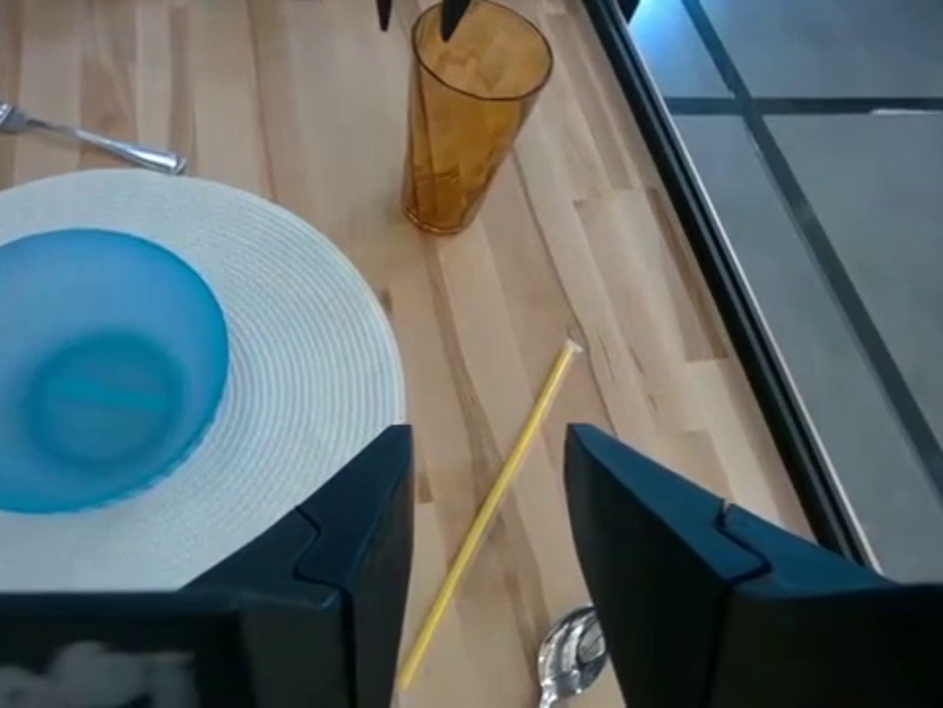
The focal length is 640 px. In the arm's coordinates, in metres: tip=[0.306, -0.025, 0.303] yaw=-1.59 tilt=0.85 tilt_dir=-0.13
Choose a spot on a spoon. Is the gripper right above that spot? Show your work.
Spoon: at (574, 649)
Spot straight below the gripper: (392, 621)
Error right in the picture ≈ 0.115 m
Error up in the picture ≈ -0.015 m
Picture right, in the arm's axes = (cos(yaw), sin(yaw)) = (cos(-1.59), sin(-1.59)) = (-0.019, -1.000)
Picture up, in the arm's axes = (-sin(yaw), cos(yaw)) = (1.000, -0.019)
Move = error right × picture right + error up × picture up = 0.115 × (-0.019, -1.000) + (-0.015) × (1.000, -0.019) = (-0.017, -0.115) m
Target = tip + move = (0.306, -0.025) + (-0.017, -0.115) = (0.289, -0.140) m
Length of the move = √((-0.017)² + (-0.115)²) = 0.116 m
Lined up (within 0.02 m)? 0.116 ≥ 0.02, so no
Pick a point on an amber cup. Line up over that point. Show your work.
Amber cup: at (478, 71)
Spot straight below the gripper: (392, 621)
Error right in the picture ≈ 0.036 m
Error up in the picture ≈ 0.335 m
Picture right, in the arm's axes = (cos(yaw), sin(yaw)) = (cos(-1.59), sin(-1.59)) = (-0.019, -1.000)
Picture up, in the arm's axes = (-sin(yaw), cos(yaw)) = (1.000, -0.019)
Move = error right × picture right + error up × picture up = 0.036 × (-0.019, -1.000) + 0.335 × (1.000, -0.019) = (0.334, -0.042) m
Target = tip + move = (0.306, -0.025) + (0.334, -0.042) = (0.640, -0.067) m
Length of the move = √(0.334² + (-0.042)²) = 0.337 m
Lined up before the move (within 0.02 m)? 0.337 ≥ 0.02, so no
